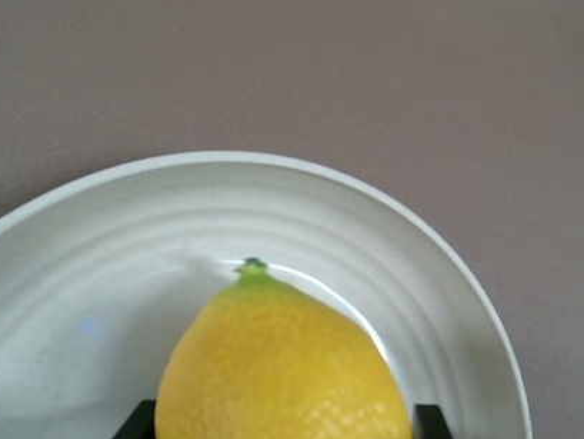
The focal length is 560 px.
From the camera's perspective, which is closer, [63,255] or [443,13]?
[63,255]

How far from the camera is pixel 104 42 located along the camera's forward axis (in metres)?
0.165

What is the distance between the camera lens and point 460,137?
20.7 cm

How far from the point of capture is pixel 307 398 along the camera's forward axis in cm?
11.7

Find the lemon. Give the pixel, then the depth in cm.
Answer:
[287,421], 11.4 cm

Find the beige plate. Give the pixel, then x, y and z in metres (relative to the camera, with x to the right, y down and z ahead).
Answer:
(36, 311), at (-0.064, 0.023, 0.143)

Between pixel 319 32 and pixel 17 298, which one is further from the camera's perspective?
pixel 319 32

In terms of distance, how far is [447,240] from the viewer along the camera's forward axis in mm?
202

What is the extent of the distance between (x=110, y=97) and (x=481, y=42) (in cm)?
14.1

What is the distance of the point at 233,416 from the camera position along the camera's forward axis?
11.6cm

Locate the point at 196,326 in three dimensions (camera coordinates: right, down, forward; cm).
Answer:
(-2.4, 2.7, 13.9)

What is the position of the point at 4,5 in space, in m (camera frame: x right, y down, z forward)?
(-0.078, -0.058, 0.156)

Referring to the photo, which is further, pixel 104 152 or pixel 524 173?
pixel 524 173

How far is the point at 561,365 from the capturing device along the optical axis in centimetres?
21.7

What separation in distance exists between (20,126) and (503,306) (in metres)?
0.175

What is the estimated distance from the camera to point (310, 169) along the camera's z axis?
15.5 cm

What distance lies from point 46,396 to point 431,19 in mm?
179

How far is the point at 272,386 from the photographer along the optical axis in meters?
0.117
